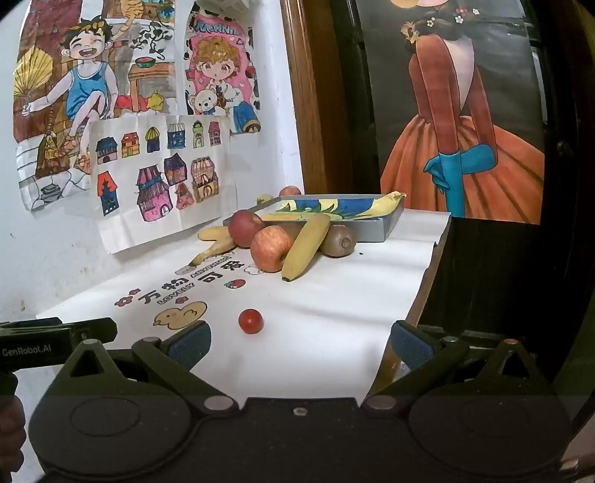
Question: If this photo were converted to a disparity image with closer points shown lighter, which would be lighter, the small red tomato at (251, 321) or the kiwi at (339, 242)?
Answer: the small red tomato

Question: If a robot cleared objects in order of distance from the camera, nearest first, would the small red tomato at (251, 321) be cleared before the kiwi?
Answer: yes

